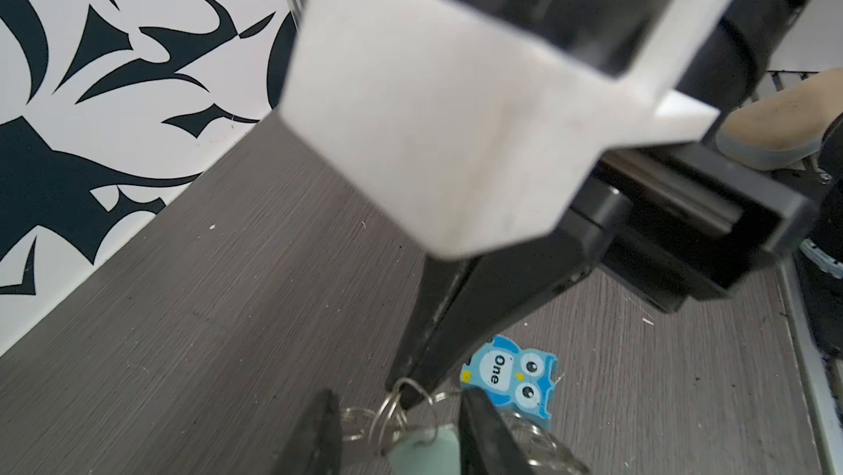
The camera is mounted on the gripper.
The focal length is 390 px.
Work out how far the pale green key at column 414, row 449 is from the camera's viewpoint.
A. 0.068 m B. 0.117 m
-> B
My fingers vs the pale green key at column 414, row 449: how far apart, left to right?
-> right by 0.007 m
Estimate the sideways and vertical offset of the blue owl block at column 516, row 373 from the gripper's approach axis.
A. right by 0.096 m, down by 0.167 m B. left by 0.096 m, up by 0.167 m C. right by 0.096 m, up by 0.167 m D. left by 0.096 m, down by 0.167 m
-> A
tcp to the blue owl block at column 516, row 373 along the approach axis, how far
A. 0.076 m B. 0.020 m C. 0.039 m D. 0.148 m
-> D
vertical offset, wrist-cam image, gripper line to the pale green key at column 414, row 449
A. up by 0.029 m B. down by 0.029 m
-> B
